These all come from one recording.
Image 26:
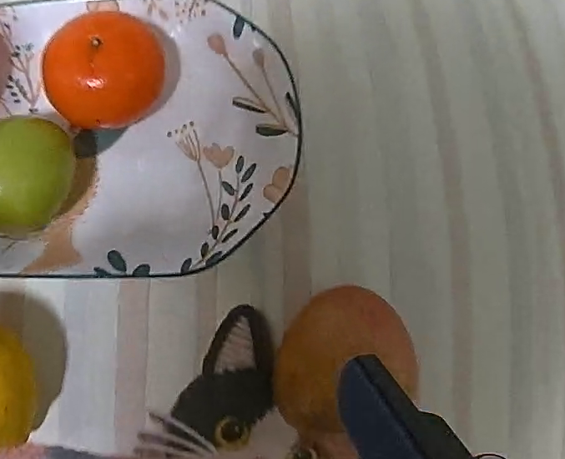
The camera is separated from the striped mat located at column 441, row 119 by 302 millimetres.
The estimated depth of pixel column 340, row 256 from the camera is 273 millimetres.
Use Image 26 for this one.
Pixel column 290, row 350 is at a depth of 216 millimetres.
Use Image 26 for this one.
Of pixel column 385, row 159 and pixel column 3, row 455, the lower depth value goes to pixel column 3, row 455.
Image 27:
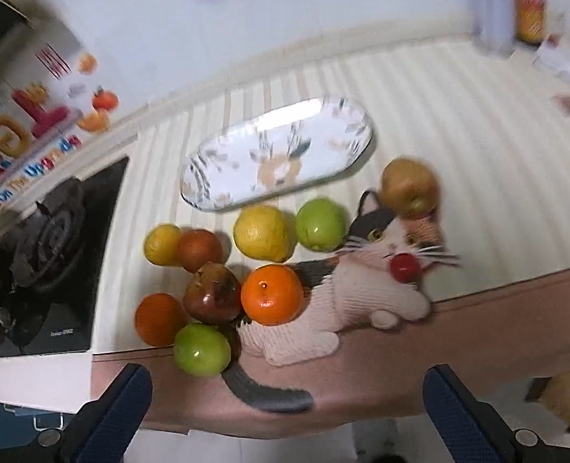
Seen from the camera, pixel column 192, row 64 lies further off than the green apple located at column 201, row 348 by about 256 millimetres.
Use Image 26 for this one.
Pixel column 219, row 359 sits 252 millimetres from the camera.
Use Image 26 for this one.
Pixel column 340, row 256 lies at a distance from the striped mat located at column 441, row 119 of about 109 millimetres.
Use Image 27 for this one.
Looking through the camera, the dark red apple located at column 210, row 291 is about 327 millimetres away.
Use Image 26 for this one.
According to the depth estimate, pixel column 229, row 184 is 261 millimetres from the camera.
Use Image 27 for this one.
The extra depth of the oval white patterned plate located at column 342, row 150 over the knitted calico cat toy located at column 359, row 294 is 98 millimetres.
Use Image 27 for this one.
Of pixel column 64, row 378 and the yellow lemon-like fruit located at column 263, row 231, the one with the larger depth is pixel column 64, row 378.
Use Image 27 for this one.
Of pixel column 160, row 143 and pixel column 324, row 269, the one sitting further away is pixel column 160, row 143.
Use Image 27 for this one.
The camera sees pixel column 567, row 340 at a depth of 229 millimetres.
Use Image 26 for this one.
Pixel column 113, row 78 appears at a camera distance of 222 millimetres.
